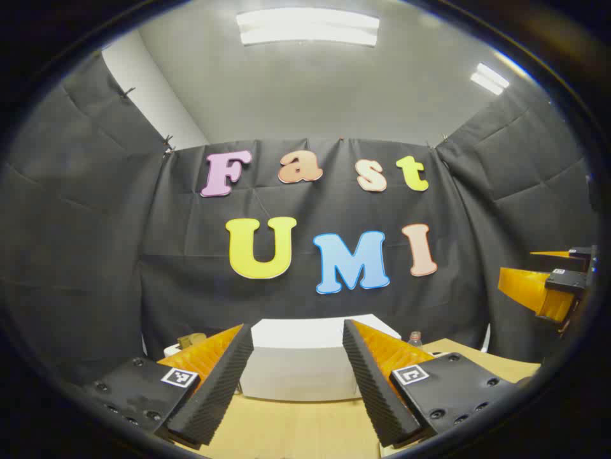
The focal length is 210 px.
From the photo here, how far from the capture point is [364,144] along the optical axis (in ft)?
4.329

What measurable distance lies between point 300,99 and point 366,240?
219.0 cm

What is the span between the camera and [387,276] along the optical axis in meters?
0.946

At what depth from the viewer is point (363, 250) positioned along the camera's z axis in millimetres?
997

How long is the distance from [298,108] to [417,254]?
7.751 ft

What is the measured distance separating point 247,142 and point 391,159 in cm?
104.4

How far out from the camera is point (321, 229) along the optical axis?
1047mm

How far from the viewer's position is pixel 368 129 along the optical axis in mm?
2310

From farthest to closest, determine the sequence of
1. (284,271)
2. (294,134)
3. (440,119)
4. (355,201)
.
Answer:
(294,134), (440,119), (355,201), (284,271)

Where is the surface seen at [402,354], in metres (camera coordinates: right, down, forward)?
(0.057, 0.080, 0.086)

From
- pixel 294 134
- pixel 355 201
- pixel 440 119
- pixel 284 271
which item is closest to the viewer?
pixel 284 271

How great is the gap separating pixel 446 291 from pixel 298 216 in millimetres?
948

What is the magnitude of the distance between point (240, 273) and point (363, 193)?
832mm

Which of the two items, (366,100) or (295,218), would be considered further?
(366,100)

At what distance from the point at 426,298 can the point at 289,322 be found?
28.07 inches

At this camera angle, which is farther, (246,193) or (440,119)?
(440,119)

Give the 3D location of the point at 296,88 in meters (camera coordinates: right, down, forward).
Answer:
(-0.085, -1.919, 1.895)

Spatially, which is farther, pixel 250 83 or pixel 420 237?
pixel 250 83

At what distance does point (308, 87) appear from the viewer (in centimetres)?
185.8

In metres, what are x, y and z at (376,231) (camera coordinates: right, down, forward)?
(0.379, 0.009, 1.039)

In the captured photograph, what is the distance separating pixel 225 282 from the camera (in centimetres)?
90.7

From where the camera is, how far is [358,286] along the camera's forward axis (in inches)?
36.99

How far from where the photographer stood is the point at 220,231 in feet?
3.286
